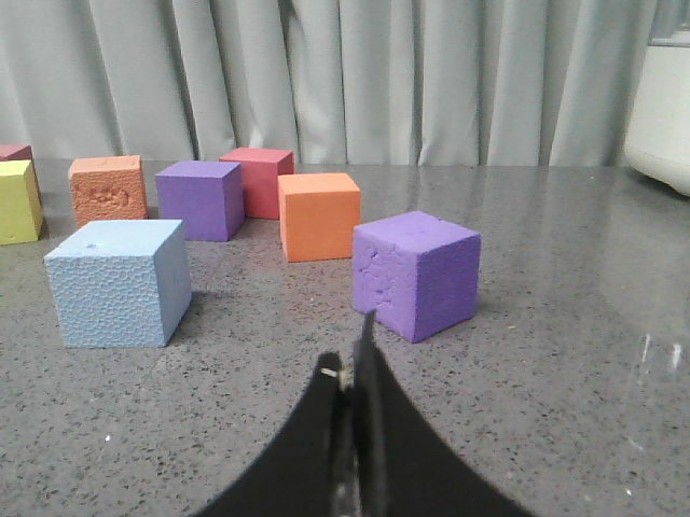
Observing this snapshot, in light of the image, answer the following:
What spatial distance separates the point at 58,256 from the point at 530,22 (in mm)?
638

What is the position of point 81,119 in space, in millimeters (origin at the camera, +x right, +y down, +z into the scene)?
(-374, -183, 770)

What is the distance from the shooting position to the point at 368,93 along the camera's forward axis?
29.01 inches

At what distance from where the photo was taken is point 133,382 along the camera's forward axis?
0.285m

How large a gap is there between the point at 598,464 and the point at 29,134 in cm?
83.3

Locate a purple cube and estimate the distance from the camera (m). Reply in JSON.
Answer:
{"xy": [417, 273], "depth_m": 0.302}

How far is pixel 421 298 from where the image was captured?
310 millimetres

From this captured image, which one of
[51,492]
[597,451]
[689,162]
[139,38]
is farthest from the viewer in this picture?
[139,38]

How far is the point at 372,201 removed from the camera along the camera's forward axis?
59.6cm

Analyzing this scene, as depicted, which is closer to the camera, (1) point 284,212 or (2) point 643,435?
(2) point 643,435

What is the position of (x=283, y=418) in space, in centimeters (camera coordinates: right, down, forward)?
(-2.8, 8.3, 25.8)

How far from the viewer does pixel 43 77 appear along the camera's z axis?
0.746 m

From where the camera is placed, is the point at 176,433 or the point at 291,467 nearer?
the point at 291,467

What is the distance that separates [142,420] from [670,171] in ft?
1.920

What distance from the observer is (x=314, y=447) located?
0.253ft

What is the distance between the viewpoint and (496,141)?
2.484ft

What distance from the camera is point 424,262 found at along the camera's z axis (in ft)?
0.995

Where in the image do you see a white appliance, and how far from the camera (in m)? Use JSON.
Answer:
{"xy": [663, 108], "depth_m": 0.591}

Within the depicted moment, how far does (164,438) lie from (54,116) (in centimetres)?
67.9
